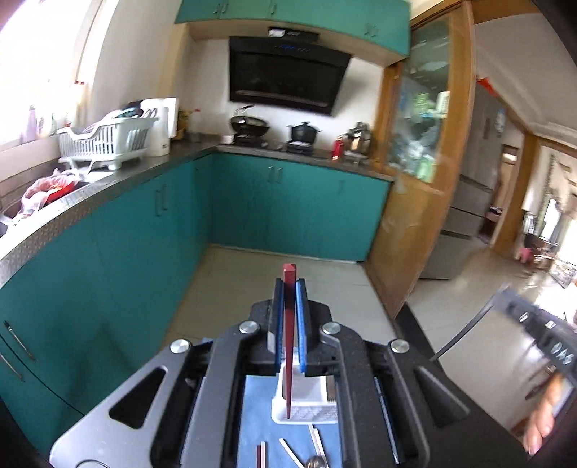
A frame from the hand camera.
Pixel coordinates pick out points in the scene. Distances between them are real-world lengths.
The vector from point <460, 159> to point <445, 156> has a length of 11 centimetres.
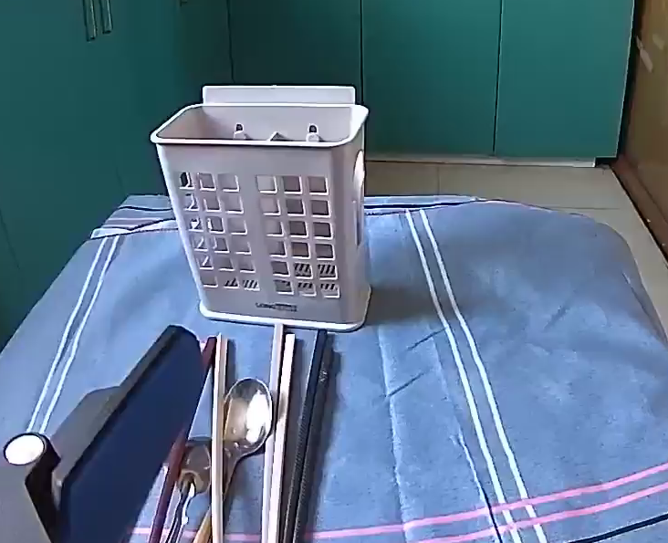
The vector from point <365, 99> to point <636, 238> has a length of 92 centimetres.
